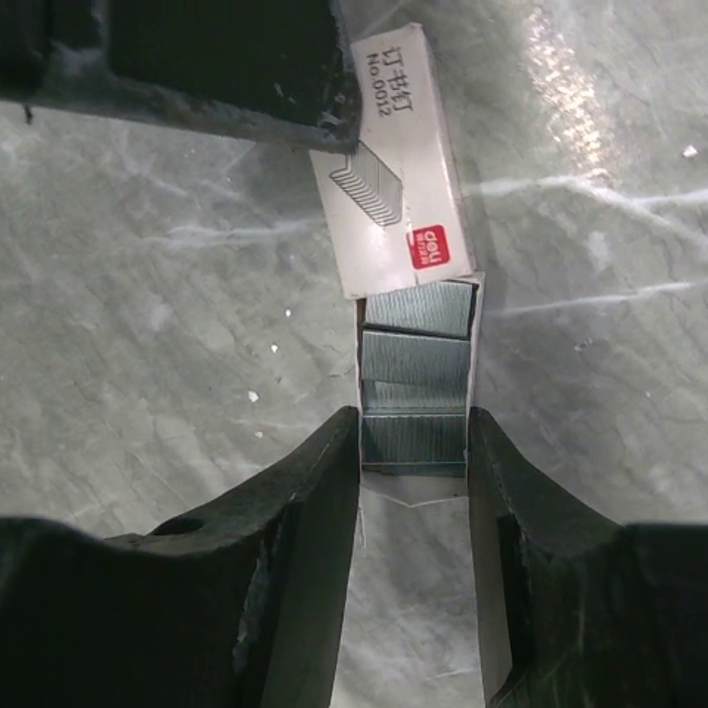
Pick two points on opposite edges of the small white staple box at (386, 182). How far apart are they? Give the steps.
Actual size ≈ 5.6 cm
Edge pixels: (357, 43), (409, 287)
Size in pixels = √((409 − 357)² + (287 − 43)²) = 249 px
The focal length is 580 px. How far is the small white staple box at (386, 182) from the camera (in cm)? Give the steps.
Distance = focal length × actual size / size in pixels = 580 × 5.6 / 249 = 13.0 cm
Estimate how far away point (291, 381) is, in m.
0.16
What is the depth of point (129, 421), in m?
0.17
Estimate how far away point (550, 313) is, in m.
0.14
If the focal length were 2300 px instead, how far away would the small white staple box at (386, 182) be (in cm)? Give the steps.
Distance = focal length × actual size / size in pixels = 2300 × 5.6 / 249 = 51.7 cm
